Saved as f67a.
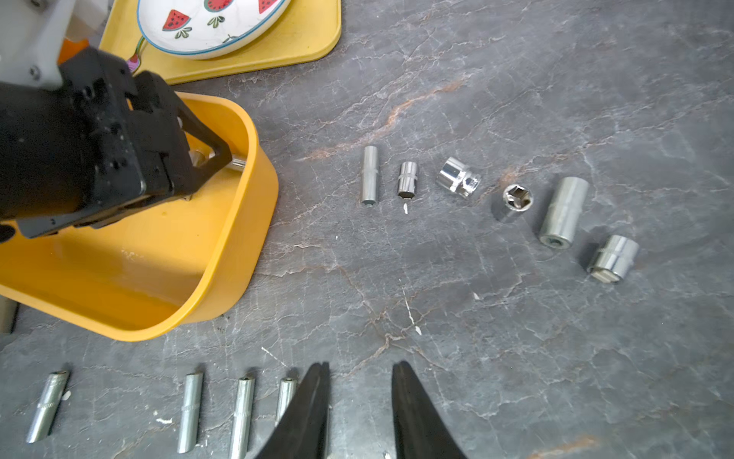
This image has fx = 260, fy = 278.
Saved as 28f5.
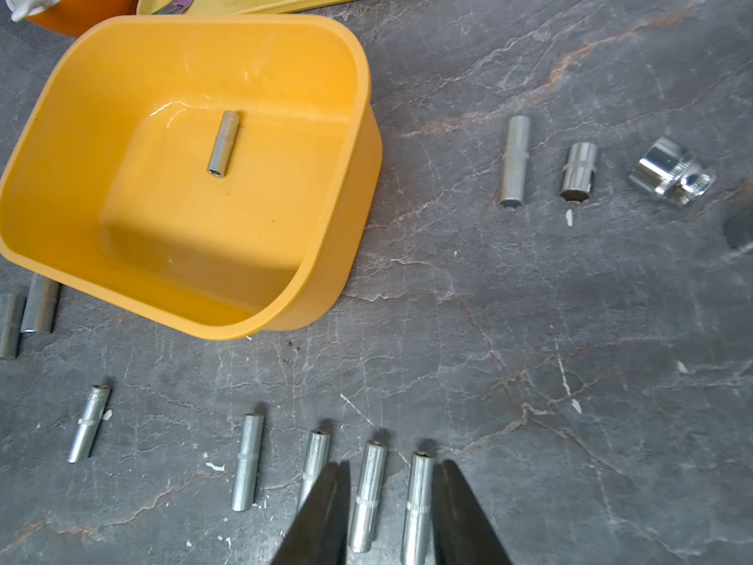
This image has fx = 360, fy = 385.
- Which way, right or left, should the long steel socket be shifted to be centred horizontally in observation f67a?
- right
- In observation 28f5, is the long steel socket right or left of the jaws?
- left
